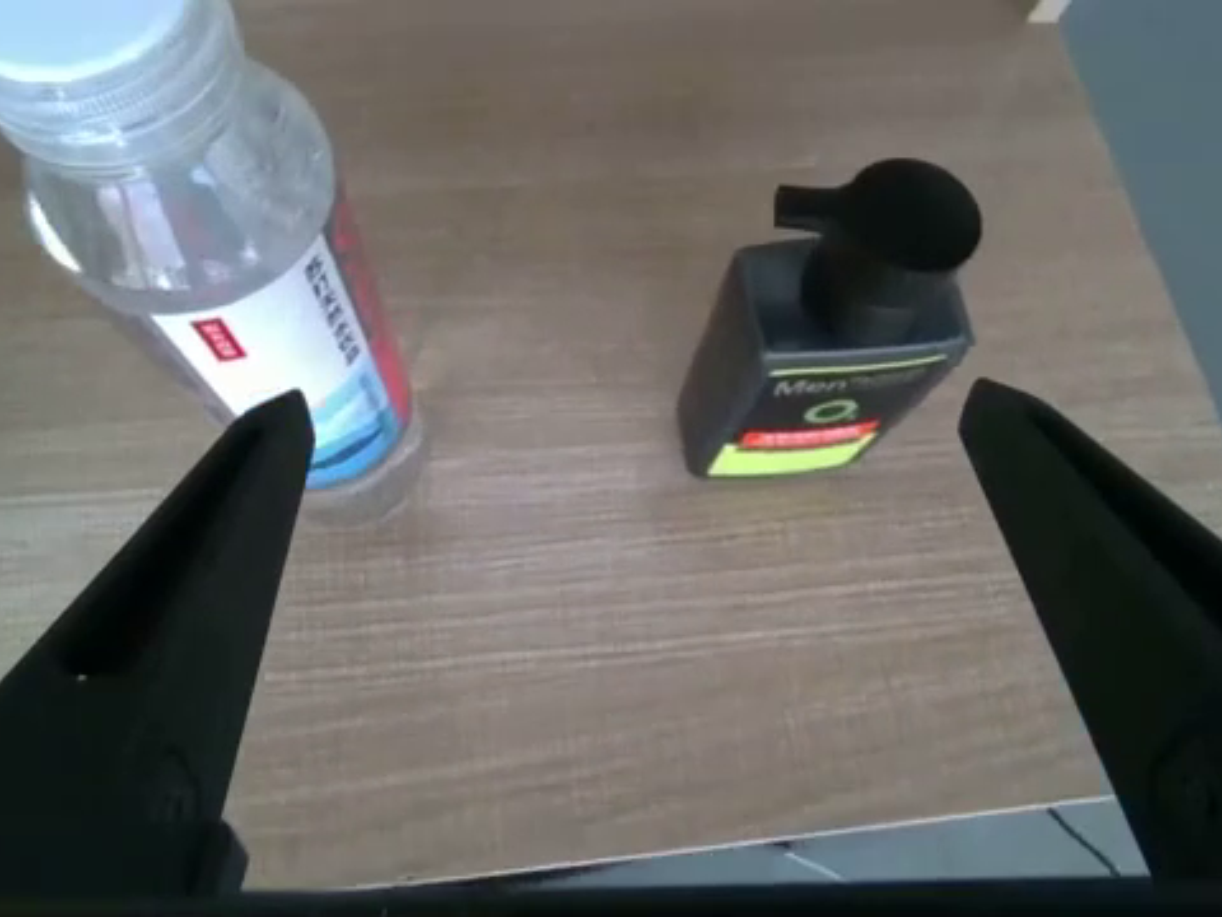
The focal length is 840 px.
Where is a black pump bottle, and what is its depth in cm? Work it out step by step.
Position in the image: (828, 360)
Endpoints: (724, 284), (946, 373)
Apparent size = √((946 − 724)² + (373 − 284)²) = 239 px
Actual size ≈ 7.2 cm
Distance from the camera = focal length × actual size / apparent size = 840 × 7.2 / 239 = 25.3 cm
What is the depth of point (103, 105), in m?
0.122
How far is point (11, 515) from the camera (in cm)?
30.3
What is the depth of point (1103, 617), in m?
0.089
